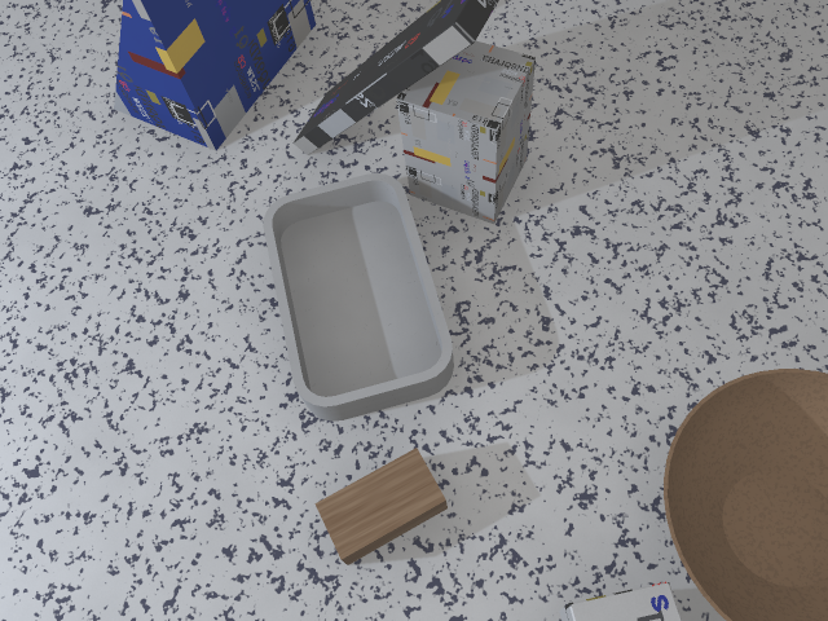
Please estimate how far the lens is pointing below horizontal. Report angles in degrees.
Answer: 63 degrees.
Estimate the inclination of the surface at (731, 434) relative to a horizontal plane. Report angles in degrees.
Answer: 46 degrees.
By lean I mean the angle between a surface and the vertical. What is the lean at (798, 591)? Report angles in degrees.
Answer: 54 degrees.
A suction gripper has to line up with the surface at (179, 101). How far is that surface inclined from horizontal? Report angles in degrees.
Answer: 90 degrees.
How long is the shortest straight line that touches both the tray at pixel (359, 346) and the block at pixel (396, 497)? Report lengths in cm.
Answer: 3.3 cm.
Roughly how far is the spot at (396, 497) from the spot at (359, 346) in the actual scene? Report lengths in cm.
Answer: 9.8 cm.
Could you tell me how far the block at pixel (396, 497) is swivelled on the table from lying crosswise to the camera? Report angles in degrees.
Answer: 28 degrees.
